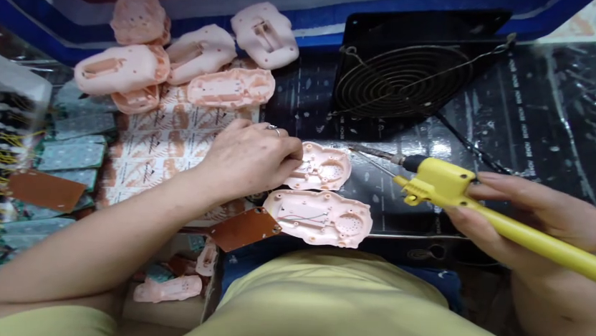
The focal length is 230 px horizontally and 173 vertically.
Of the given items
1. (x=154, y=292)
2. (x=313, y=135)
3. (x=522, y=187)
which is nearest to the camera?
(x=522, y=187)

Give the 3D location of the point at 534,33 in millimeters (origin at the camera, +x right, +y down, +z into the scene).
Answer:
(260, -194, 295)

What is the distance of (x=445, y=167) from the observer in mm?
182

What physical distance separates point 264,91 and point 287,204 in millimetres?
191

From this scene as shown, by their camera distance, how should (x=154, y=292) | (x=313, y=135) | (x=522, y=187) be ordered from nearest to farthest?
(x=522, y=187) < (x=313, y=135) < (x=154, y=292)

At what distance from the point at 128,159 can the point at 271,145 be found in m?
0.23

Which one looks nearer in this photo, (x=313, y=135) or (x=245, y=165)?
(x=245, y=165)

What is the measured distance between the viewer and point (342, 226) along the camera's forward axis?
0.812 feet

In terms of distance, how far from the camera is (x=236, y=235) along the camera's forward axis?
0.25 meters

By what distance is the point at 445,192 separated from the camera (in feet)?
0.59

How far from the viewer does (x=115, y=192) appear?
28.1 cm

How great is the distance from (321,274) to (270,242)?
152mm

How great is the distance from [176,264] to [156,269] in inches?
2.55

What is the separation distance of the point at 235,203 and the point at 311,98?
202 mm

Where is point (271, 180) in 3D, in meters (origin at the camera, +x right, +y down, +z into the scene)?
(-0.025, 0.015, 0.203)

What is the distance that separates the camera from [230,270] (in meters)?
0.40

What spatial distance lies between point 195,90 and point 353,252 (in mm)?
389

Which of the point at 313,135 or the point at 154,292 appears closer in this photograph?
the point at 313,135

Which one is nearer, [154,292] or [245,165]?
[245,165]

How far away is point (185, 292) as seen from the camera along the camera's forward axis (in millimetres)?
553

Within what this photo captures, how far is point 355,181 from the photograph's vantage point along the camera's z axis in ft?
0.89

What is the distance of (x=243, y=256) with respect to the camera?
0.40m

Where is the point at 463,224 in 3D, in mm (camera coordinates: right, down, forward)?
(117, 54, 164)
